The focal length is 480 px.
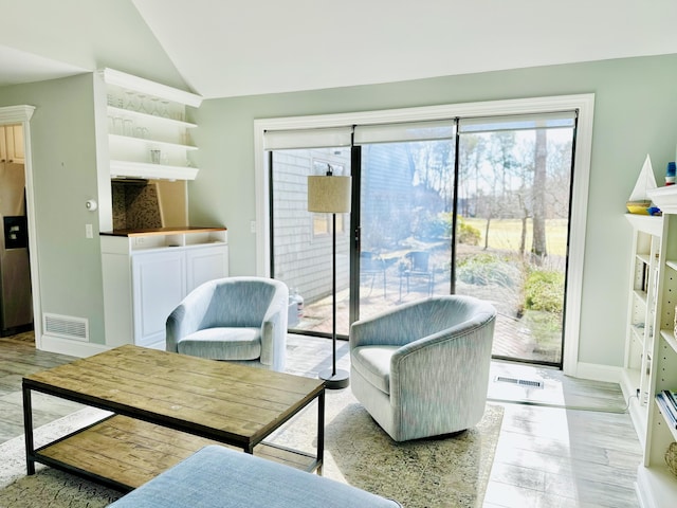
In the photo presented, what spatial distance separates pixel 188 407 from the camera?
203 cm

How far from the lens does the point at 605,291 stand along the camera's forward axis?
11.7ft

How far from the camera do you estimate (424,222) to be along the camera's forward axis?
13.6 ft

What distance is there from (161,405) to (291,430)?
97 centimetres

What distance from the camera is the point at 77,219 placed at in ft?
13.1

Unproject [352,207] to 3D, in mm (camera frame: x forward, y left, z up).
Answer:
(4359, -131, 422)

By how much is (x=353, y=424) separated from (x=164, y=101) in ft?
11.5

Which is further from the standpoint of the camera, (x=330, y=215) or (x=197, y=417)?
(x=330, y=215)

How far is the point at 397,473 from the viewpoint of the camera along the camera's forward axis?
2348mm

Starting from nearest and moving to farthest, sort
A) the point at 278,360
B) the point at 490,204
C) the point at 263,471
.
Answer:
the point at 263,471 < the point at 278,360 < the point at 490,204

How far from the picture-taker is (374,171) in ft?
14.0

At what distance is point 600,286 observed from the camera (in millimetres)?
3562

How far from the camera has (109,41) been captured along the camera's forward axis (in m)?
3.82

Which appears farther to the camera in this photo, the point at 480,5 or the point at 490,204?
the point at 490,204

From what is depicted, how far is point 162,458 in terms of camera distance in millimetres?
2324

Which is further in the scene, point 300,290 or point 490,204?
point 300,290

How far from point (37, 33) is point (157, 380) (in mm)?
2670

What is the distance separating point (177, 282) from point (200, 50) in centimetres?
207

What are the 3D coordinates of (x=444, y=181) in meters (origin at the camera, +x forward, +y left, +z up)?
(4.02, -0.90, 0.61)

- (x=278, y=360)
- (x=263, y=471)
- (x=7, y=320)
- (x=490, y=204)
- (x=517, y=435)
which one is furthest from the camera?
(x=7, y=320)

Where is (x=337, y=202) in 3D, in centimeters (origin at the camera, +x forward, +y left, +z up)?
(323, 0, 35)

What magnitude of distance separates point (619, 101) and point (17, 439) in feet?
14.5

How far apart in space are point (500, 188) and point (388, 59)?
138 centimetres
